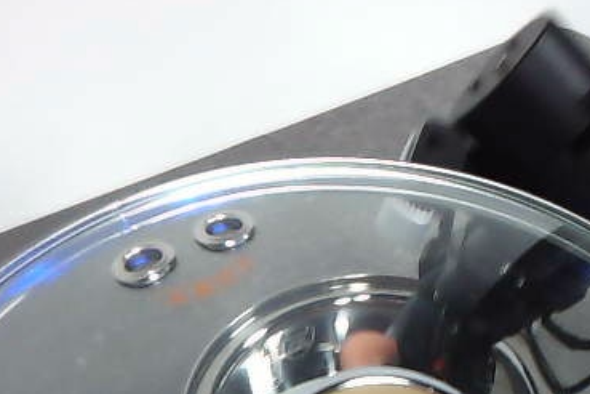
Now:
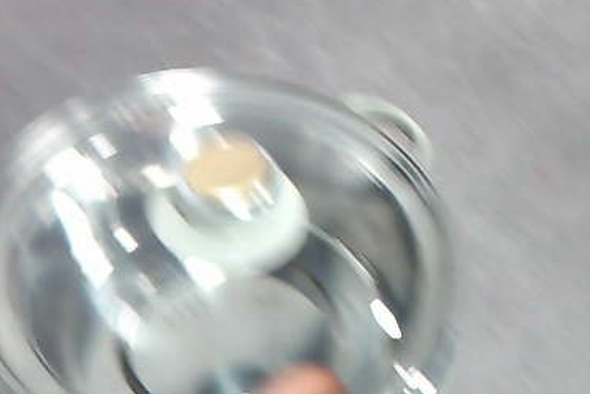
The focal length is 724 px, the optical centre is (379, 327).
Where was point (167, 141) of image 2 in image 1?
[331, 327]
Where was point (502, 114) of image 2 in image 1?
out of view
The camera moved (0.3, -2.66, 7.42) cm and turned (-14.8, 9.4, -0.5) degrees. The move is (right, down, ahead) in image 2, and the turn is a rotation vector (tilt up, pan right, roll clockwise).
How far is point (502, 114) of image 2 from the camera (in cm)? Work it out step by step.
Match in image 1: out of view, so can't triangulate
Depth ≈ 65.5 cm
